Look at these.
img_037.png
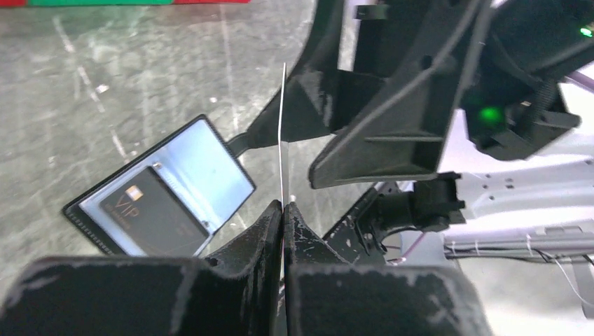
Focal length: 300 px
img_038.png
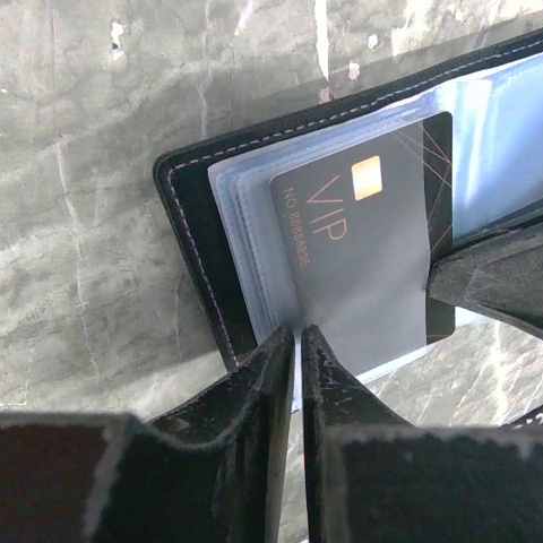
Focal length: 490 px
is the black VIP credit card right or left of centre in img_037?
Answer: left
